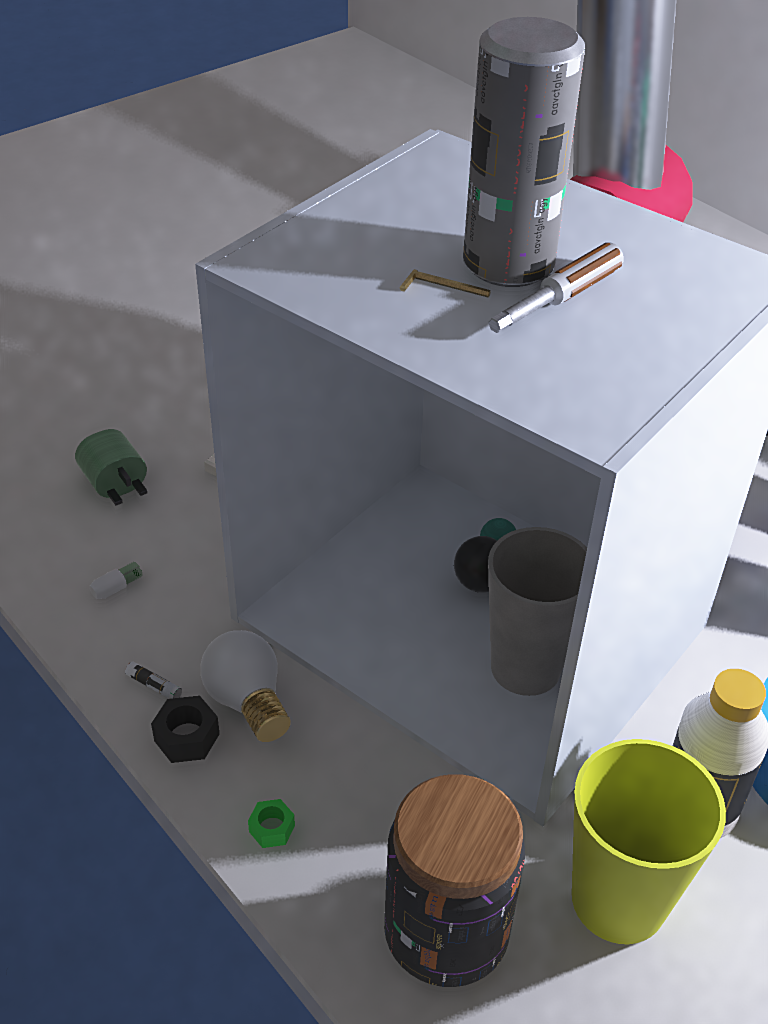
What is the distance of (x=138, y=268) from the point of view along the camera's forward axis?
1242 mm

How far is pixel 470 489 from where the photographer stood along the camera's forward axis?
993 millimetres

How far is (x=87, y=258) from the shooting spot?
4.114 feet

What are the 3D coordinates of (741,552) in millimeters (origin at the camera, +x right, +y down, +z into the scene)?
(286, 32, 961)

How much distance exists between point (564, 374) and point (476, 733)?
0.30 metres

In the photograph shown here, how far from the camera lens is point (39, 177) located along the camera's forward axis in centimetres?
137.6

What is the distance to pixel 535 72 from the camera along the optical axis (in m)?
0.59

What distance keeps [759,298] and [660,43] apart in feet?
1.28

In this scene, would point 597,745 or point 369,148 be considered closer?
point 597,745

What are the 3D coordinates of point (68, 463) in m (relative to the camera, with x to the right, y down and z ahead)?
(-0.269, -0.041, 1.021)

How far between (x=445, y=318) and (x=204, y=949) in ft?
3.36

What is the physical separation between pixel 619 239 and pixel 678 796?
33.2 centimetres

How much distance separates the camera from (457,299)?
2.190ft

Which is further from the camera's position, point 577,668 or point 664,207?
point 664,207

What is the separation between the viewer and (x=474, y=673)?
2.810ft

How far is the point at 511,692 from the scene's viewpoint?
845 mm
